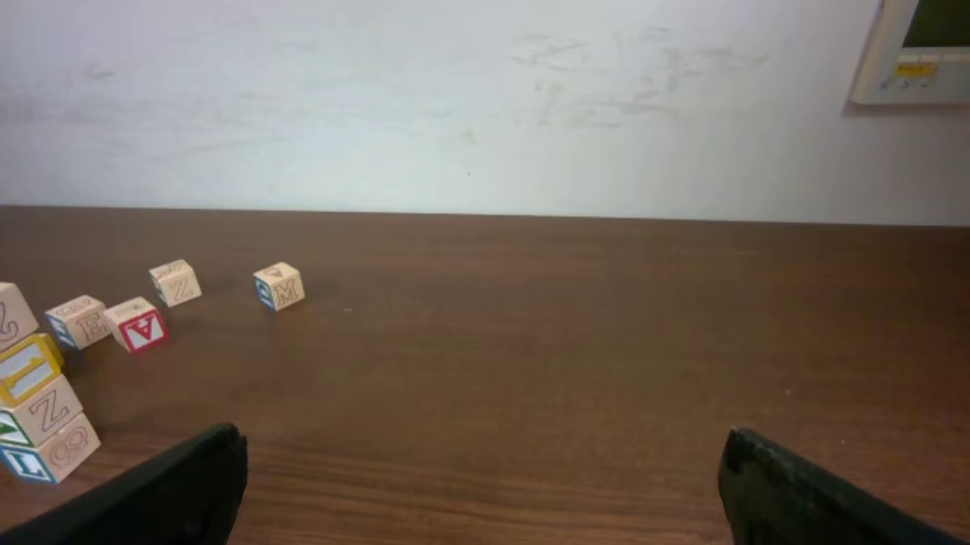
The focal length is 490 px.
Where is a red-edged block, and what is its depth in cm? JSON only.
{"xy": [140, 330], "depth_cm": 39.6}
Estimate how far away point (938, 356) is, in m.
0.381
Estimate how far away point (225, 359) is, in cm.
38.9
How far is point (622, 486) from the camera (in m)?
0.283
